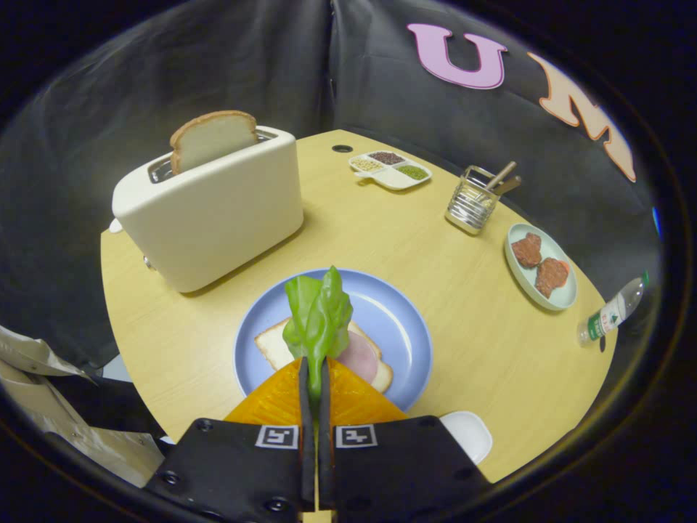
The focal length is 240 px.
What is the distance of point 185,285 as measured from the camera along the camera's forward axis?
0.248 metres

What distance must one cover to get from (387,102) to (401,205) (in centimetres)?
50.7

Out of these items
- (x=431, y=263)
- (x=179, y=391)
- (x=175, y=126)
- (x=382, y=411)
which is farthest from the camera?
(x=175, y=126)

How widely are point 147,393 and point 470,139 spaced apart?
92.4cm

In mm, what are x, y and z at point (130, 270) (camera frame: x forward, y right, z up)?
(279, -368, -13)

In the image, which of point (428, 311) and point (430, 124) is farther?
point (430, 124)

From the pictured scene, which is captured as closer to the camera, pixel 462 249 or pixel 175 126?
pixel 462 249

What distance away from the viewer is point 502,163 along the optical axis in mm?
510

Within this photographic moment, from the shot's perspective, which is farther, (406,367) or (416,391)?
(406,367)

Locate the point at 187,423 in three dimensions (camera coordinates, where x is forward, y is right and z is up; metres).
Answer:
(0.160, -0.174, -0.211)

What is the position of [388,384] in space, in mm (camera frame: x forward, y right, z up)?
(203, 43, -137)

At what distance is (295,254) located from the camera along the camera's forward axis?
33.7 cm

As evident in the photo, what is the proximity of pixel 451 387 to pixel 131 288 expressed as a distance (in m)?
0.488

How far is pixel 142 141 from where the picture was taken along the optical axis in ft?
1.235

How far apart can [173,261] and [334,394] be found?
230mm

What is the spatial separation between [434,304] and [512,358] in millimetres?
159

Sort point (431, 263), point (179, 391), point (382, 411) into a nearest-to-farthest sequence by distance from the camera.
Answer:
1. point (382, 411)
2. point (179, 391)
3. point (431, 263)

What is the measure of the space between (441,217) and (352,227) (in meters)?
0.178

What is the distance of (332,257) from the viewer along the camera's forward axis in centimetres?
34.1

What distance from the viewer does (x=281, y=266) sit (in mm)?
319

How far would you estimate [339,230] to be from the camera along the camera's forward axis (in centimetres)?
38.0

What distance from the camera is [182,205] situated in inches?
6.90

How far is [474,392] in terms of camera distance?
0.739ft
